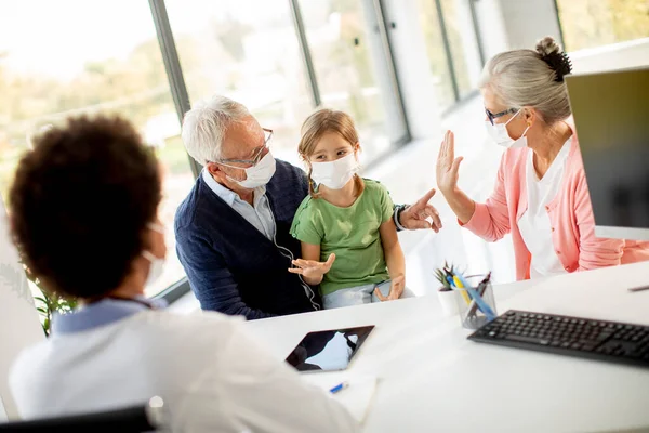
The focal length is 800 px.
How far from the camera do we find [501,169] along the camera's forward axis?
260 centimetres

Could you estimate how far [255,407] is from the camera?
1.19m

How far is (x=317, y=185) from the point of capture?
271 centimetres

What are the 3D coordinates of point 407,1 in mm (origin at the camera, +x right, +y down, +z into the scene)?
(561, -1457, 5430)

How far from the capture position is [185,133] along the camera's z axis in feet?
8.52

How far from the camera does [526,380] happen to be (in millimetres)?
1483

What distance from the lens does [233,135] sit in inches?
98.7

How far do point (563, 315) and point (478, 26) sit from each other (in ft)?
19.8

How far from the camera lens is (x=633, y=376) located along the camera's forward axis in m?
1.41

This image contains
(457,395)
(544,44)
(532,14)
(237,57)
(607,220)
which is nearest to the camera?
(457,395)

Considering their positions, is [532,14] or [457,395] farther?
[532,14]

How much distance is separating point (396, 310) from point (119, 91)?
5.98 feet

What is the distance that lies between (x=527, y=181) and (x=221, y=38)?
227cm

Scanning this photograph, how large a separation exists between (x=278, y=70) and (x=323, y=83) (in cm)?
44

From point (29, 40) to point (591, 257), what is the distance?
2127 mm

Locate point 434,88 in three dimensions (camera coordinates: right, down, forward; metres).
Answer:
(0.78, -0.91, 5.66)

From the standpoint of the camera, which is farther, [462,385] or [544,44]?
[544,44]

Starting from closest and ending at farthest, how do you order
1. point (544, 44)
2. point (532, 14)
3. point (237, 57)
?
point (544, 44)
point (237, 57)
point (532, 14)

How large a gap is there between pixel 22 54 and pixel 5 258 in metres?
0.90

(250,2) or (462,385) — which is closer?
(462,385)

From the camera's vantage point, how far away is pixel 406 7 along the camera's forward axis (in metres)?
5.42

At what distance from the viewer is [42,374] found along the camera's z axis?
1.16 metres

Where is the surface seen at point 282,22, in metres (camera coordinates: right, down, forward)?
(-0.24, -1.12, 4.61)
